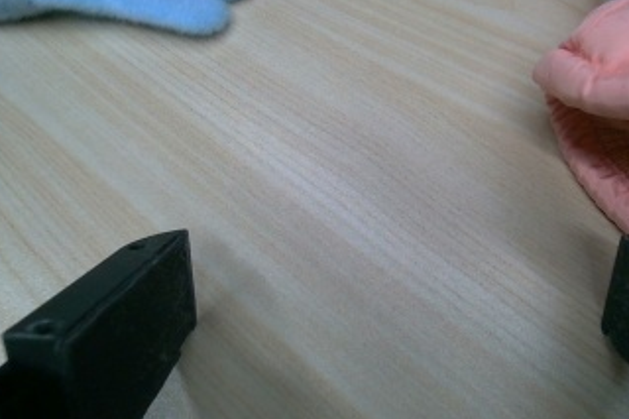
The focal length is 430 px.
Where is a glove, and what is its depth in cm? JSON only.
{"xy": [179, 4], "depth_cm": 13.6}
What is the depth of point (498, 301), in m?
0.099
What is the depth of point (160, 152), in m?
0.118
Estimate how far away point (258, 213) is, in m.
0.110
